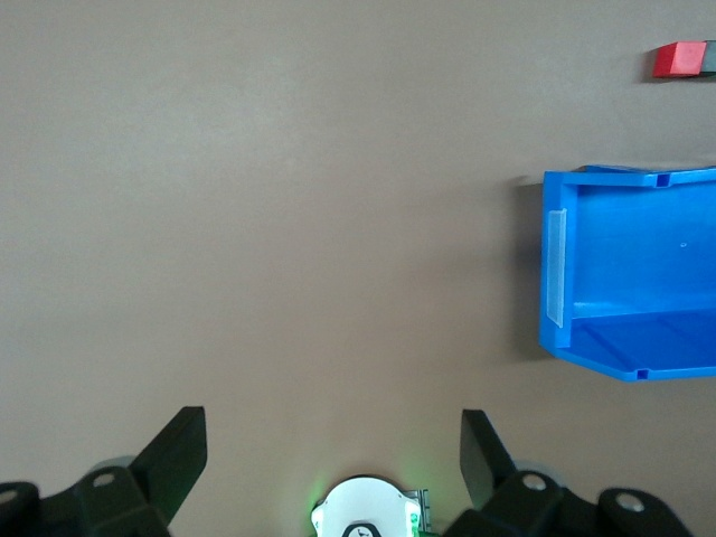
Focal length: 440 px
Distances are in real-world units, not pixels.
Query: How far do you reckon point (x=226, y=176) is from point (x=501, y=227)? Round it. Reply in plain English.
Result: I'd say 0.38 m.
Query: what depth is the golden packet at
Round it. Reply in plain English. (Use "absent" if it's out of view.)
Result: absent
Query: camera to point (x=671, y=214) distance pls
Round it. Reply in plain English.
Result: About 0.58 m from the camera.
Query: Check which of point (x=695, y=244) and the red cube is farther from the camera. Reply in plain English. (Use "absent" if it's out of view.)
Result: Farther: point (x=695, y=244)
